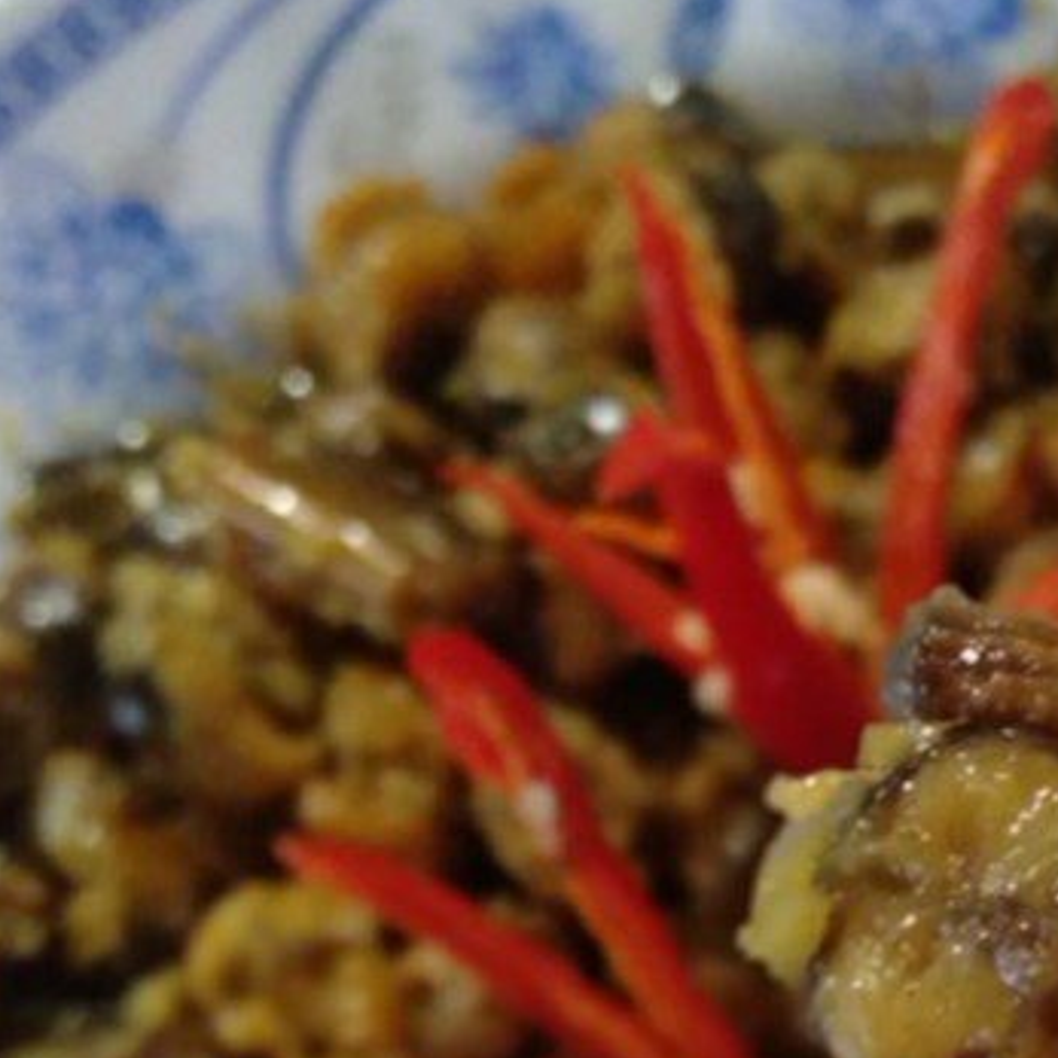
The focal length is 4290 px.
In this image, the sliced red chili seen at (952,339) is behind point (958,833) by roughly 66 mm.
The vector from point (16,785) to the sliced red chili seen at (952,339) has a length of 69 mm.
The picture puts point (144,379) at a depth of 293 mm.
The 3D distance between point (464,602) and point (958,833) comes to 78 mm.
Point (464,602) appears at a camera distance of 282 mm.
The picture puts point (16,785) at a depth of 286 mm.
